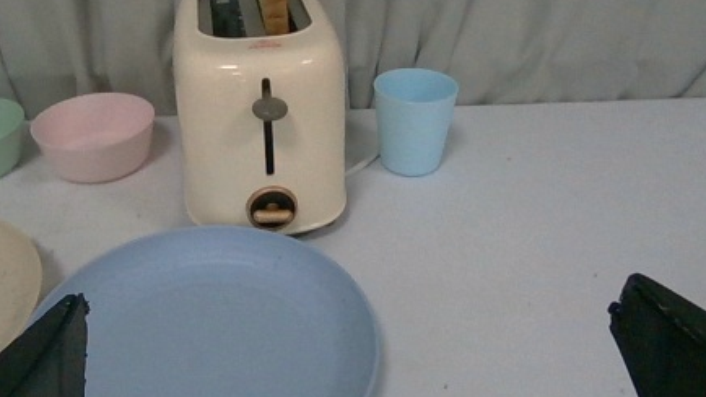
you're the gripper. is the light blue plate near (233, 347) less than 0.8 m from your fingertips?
Yes
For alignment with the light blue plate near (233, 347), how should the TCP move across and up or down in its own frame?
Left 0.035 m; down 0.259 m
